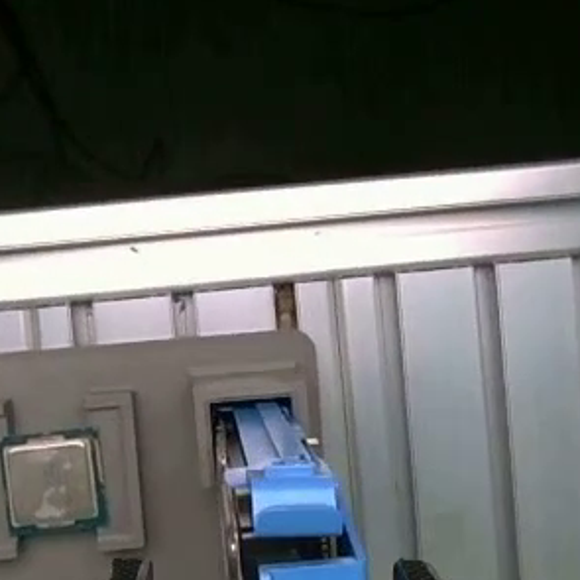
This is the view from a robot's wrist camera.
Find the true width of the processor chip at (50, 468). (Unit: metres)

0.034 m

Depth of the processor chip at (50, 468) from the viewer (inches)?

11.3 in

